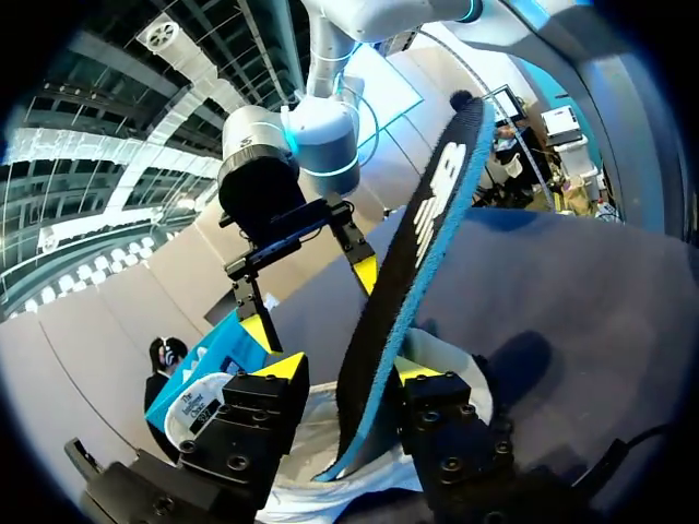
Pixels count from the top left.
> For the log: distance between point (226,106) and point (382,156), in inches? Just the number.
174.2
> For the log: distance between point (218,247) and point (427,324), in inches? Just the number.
105.4
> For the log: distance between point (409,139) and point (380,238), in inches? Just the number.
61.6
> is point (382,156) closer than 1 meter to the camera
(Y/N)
N
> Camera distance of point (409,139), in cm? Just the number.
181.0
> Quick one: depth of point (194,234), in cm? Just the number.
228.6
